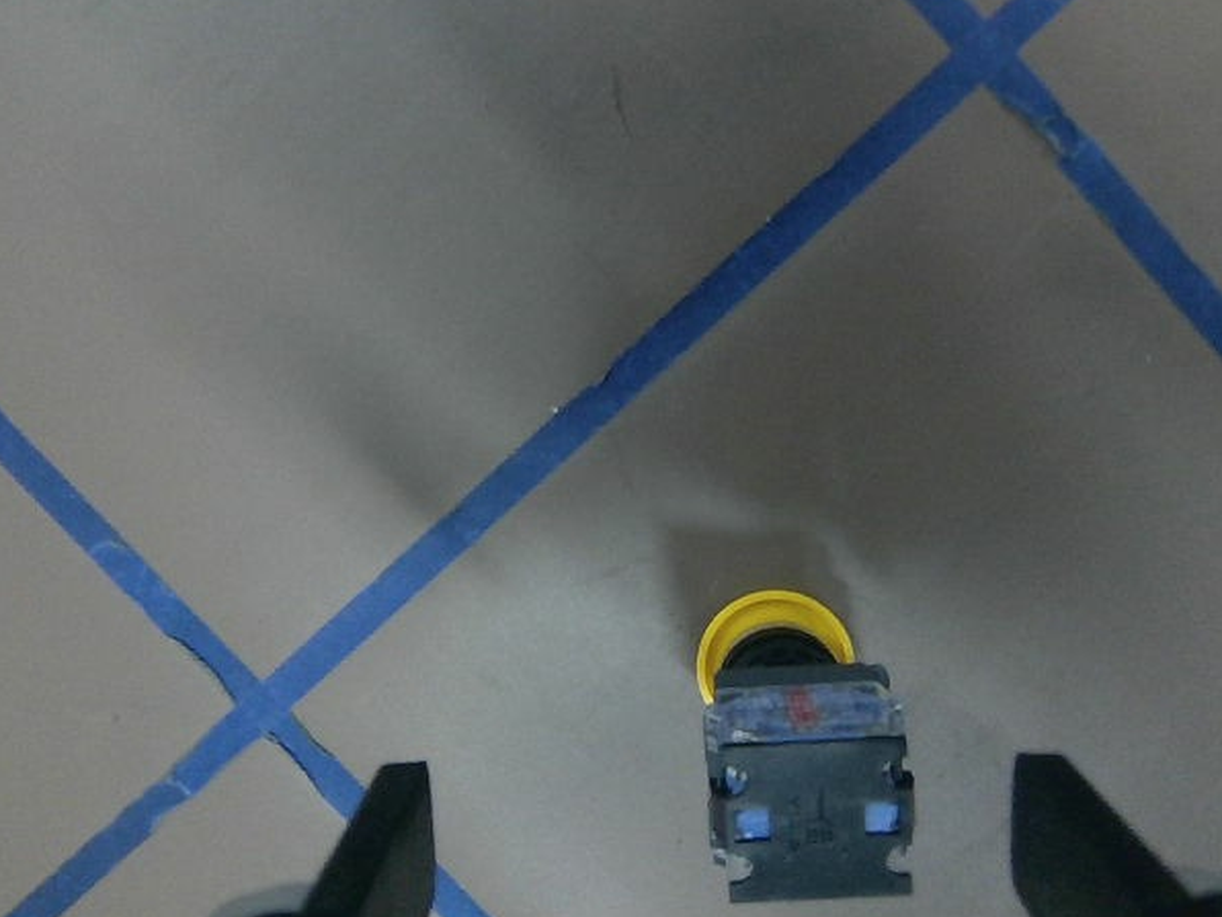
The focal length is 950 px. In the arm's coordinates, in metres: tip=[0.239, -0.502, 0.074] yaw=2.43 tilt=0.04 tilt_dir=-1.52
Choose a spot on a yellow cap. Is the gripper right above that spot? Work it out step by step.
Yellow cap: pixel (755, 612)
Where the gripper would land: (712, 747)
Offset right in the picture ≈ 0.013 m
Offset up in the picture ≈ 0.008 m
Picture right, in the arm's axes = (cos(yaw), sin(yaw)) = (cos(2.43), sin(2.43)) = (-0.757, 0.653)
Picture up, in the arm's axes = (-sin(yaw), cos(yaw)) = (-0.653, -0.757)
Move = offset right × picture right + offset up × picture up = 0.013 × (-0.757, 0.653) + 0.008 × (-0.653, -0.757) = (-0.015, 0.002) m
Target = tip + move = (0.239, -0.502) + (-0.015, 0.002) = (0.224, -0.500) m
Distance to move = √((-0.015)² + 0.002²) = 0.015 m
Lined up (within 0.02 m)? 0.015 < 0.02, so yes
